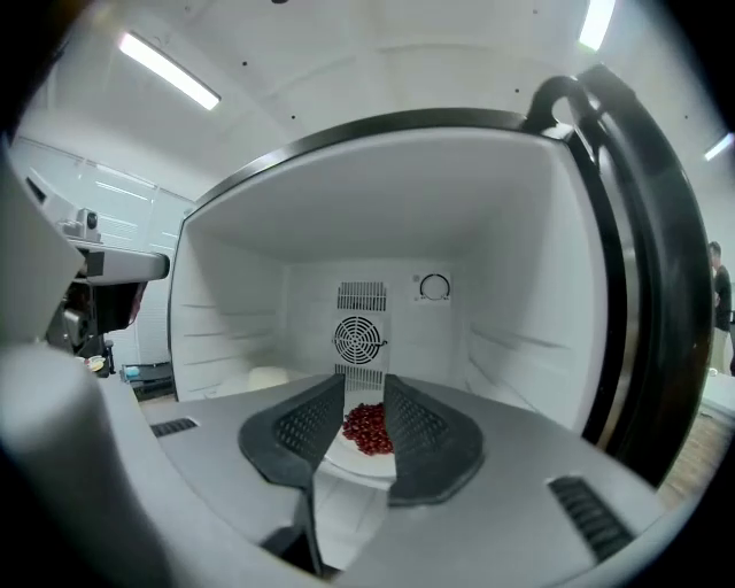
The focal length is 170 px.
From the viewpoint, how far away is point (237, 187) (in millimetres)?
122

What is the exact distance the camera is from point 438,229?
0.556ft

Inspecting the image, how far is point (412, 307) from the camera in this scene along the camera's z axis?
27.4 cm

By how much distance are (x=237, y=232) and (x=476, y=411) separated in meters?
0.289

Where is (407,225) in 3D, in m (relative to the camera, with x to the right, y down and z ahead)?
(0.040, -0.067, 0.171)

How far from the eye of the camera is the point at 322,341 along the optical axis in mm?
315

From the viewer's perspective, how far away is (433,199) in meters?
0.121

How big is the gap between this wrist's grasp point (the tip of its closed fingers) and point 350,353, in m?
0.198

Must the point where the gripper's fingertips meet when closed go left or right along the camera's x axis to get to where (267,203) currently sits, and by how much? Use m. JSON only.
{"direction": "left", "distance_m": 0.087}

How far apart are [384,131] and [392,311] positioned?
24.2 cm

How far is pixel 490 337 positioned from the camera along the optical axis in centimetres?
15.3

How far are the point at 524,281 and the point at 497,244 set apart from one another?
5.6cm

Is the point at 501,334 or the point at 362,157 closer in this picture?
the point at 362,157

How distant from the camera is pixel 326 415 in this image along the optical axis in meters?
0.087

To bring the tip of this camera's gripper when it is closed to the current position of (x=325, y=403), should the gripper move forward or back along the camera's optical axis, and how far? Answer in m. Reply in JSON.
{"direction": "back", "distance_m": 0.021}

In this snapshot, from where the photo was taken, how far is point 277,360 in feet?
1.066

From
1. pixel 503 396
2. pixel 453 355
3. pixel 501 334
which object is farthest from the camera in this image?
pixel 453 355

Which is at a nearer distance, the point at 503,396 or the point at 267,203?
the point at 503,396

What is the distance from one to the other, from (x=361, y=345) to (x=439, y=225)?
221 mm

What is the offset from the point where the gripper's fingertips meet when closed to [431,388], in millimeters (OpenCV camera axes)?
(42, 2, -21)

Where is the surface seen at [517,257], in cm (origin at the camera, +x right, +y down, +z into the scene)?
(11.4, -2.5, 10.7)

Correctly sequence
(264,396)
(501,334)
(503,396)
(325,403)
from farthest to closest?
(501,334), (503,396), (325,403), (264,396)

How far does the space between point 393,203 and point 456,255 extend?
153 millimetres

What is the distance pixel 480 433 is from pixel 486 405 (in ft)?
0.069

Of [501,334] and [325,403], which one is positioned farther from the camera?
[501,334]

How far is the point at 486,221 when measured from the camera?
136mm

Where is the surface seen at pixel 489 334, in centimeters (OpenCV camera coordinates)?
(12.8, 4.7, 15.7)
